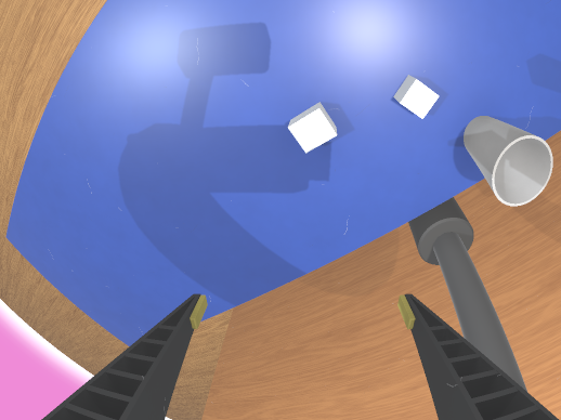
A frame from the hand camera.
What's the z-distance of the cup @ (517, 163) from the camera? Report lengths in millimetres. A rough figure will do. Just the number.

273

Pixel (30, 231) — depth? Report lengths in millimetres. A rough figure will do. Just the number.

547

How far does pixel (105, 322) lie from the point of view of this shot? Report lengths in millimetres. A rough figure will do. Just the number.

701

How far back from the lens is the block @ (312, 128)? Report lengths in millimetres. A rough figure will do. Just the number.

314

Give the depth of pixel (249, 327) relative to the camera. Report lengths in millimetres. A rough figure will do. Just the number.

1037

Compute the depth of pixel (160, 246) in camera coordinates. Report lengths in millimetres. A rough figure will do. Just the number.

493

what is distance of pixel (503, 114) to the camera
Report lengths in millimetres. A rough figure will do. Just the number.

292

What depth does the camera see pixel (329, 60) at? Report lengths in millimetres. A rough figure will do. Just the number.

301

